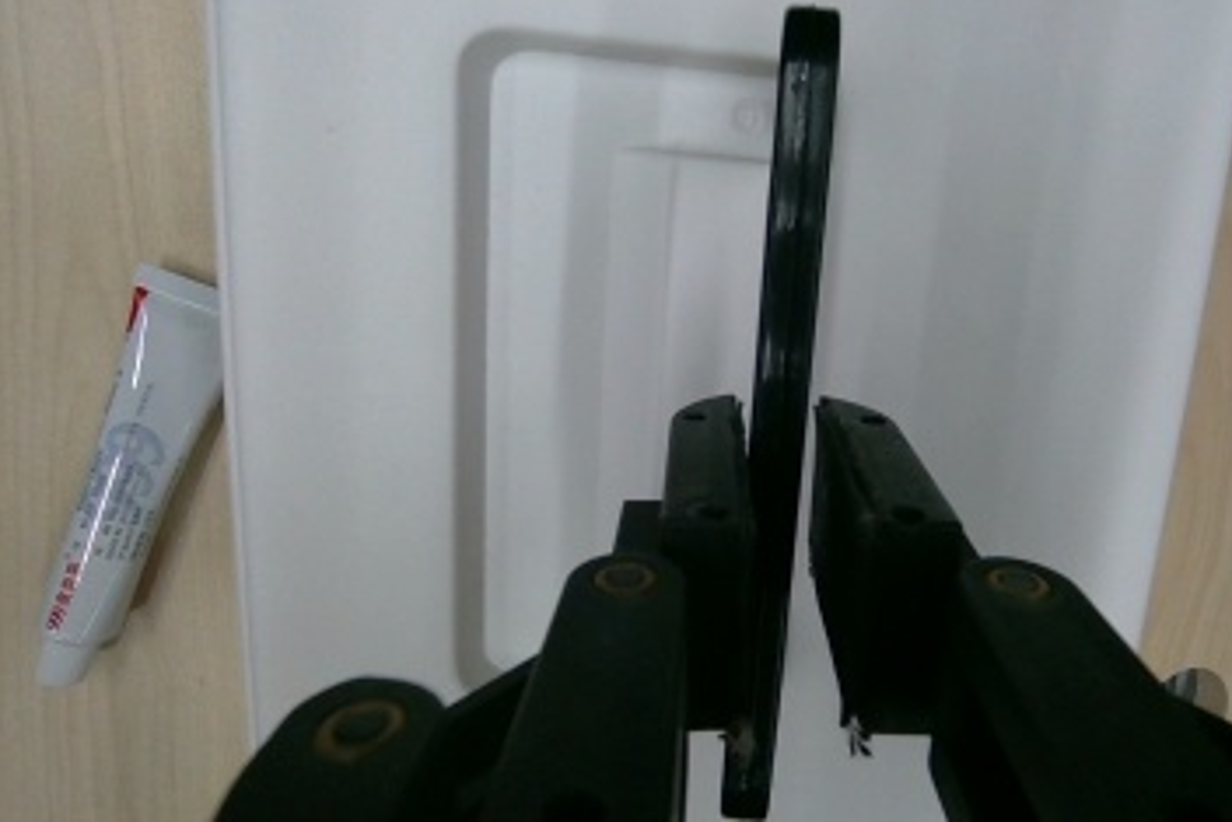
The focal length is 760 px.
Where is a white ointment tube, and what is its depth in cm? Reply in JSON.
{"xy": [166, 386], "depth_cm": 23.8}
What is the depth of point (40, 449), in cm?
23.8
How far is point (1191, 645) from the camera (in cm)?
36.0
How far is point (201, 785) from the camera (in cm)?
27.0
